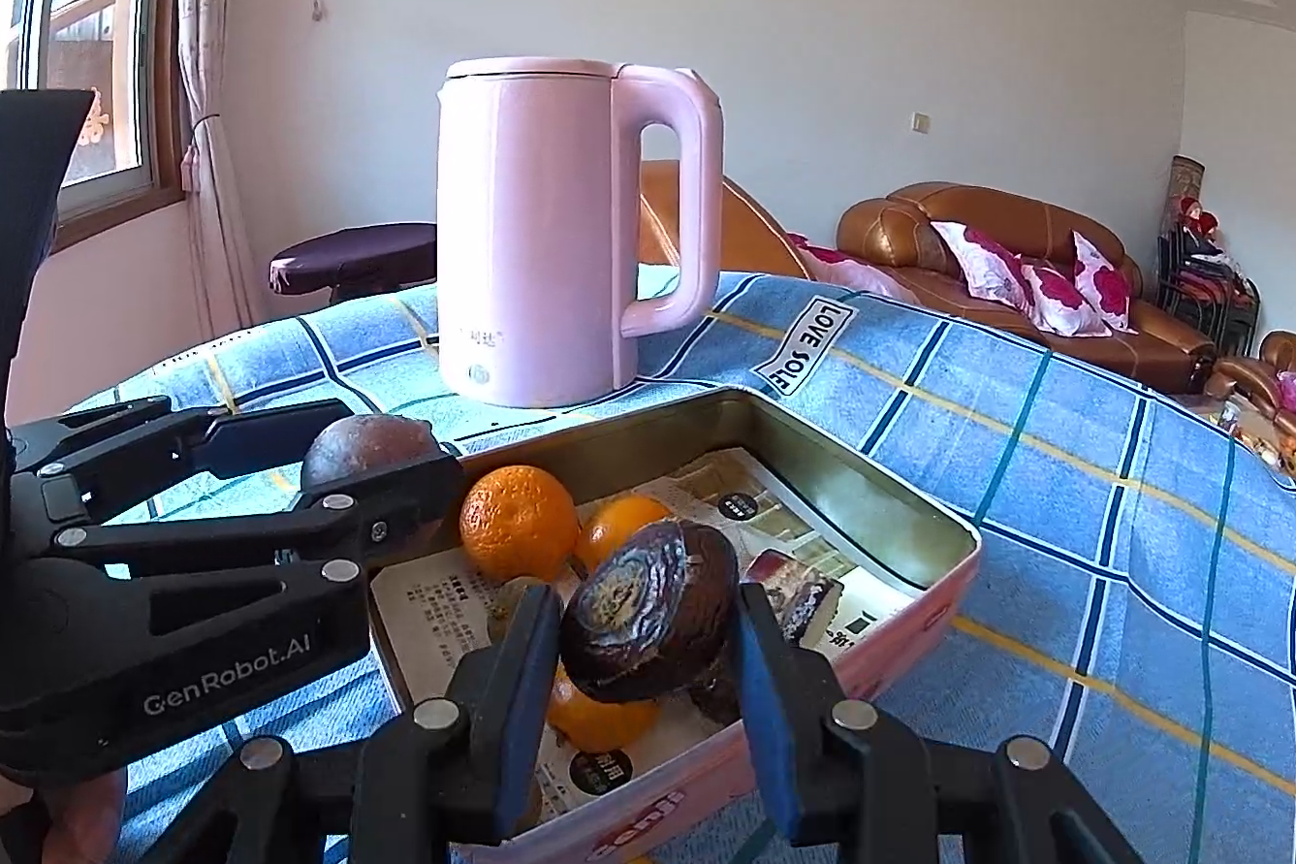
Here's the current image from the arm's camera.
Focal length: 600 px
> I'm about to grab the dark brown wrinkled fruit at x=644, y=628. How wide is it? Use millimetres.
~41 millimetres
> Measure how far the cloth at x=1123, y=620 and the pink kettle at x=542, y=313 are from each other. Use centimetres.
~35 centimetres
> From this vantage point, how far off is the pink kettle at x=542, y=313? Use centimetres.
~34 centimetres
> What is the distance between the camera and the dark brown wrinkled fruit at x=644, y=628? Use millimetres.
~105 millimetres
